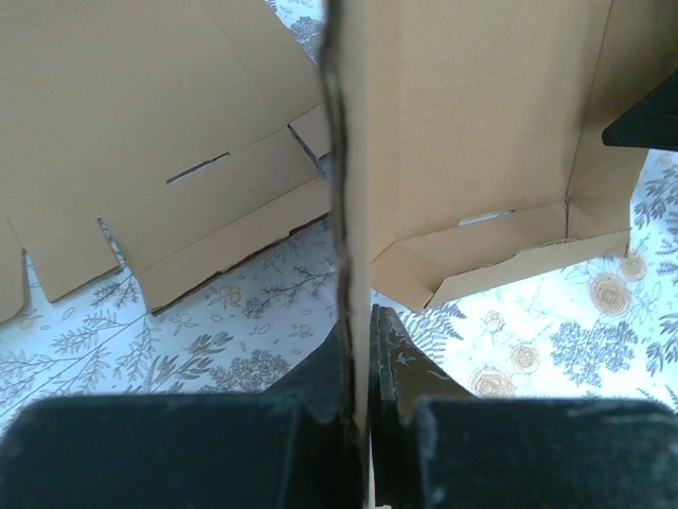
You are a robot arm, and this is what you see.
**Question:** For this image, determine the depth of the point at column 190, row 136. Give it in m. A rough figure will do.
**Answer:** Close to 0.43m.

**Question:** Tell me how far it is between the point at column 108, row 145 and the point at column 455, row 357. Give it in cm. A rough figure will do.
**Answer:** 35cm

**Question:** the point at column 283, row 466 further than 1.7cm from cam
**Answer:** yep

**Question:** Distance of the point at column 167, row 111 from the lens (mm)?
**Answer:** Its depth is about 438mm.

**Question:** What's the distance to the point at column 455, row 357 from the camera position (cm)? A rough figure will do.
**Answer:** 37cm, roughly.

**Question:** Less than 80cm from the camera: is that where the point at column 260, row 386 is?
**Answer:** yep

